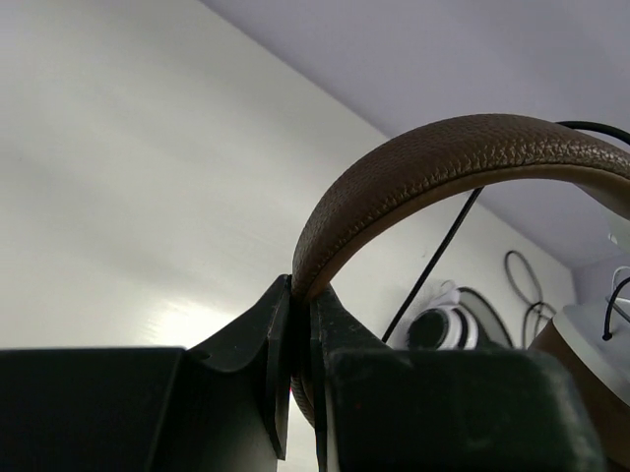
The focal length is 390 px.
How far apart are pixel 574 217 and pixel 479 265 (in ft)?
0.810

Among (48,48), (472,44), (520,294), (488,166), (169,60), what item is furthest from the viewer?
(520,294)

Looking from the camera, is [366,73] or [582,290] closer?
[366,73]

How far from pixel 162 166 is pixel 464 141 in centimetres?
37.3

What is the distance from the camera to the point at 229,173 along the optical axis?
0.452m

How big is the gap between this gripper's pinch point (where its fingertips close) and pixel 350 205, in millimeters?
53

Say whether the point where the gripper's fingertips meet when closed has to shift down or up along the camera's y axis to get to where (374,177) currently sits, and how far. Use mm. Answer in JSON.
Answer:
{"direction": "up", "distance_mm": 34}

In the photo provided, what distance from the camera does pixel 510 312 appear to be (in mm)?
668

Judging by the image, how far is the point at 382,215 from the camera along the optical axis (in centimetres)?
10.3

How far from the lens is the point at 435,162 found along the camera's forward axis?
9.9cm

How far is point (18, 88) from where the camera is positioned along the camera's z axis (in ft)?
1.168

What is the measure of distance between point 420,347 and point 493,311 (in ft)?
0.652

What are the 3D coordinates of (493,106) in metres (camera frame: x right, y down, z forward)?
(0.270, -0.207, 0.587)

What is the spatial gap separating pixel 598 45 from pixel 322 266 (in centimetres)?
58.2

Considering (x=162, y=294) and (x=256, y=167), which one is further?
(x=256, y=167)

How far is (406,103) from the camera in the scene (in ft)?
2.008

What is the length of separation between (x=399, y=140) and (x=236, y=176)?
1.203 ft

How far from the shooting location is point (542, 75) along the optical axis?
0.534 metres

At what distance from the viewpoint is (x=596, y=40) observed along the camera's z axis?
485mm

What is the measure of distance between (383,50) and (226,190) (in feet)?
1.025

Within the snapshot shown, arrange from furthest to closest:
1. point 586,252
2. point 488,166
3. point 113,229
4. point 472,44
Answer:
point 586,252
point 472,44
point 113,229
point 488,166

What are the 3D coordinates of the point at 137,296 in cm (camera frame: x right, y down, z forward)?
(-16.3, 5.0, 34.6)

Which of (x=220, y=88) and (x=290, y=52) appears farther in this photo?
(x=290, y=52)

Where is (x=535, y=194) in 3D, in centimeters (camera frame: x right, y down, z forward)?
(40.7, -8.8, 71.4)

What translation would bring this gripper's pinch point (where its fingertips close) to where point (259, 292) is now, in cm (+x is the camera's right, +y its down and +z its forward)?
(-5.7, 3.9, 26.6)

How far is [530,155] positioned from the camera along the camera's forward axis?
9.5cm

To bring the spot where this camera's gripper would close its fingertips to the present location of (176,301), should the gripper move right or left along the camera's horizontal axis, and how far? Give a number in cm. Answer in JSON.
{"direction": "left", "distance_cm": 12.8}
